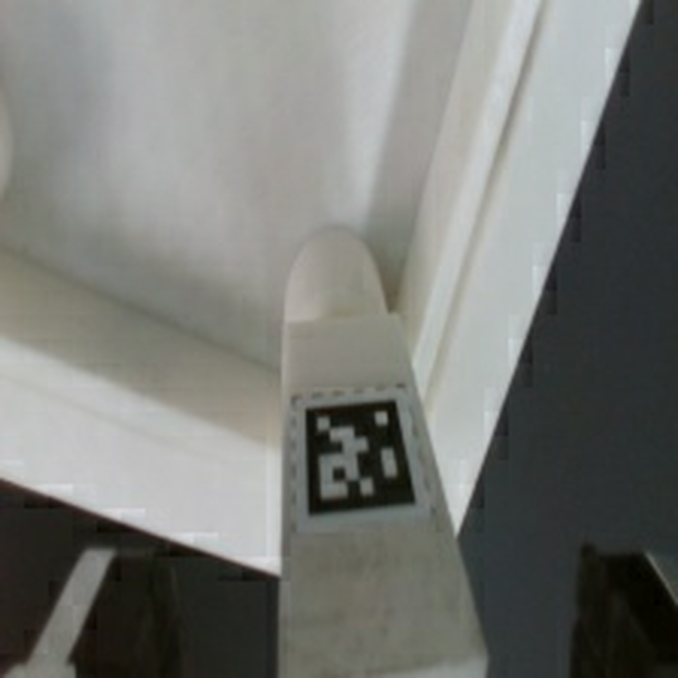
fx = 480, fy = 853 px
Which sits in front relative to the camera, the spot at (570,116) or the spot at (210,631)?
Answer:
the spot at (570,116)
Checking: how far is the spot at (107,503) from my camera right now?
Answer:
0.145m
Does the spot at (167,134) lie beyond 0.3m of the camera?
Answer:
no
i need the depth for the spot at (391,625)
Answer:
0.073m
Estimate the camera's range to the spot at (546,446).
Answer:
0.188m
How far into the scene is the spot at (394,491), counting from the camera?
Answer:
0.089m
The spot at (394,491) and the spot at (570,116): distance?
Answer:
0.074m
Give an estimate of the distance between the spot at (546,446) and the spot at (167,134).
Answer:
0.151m
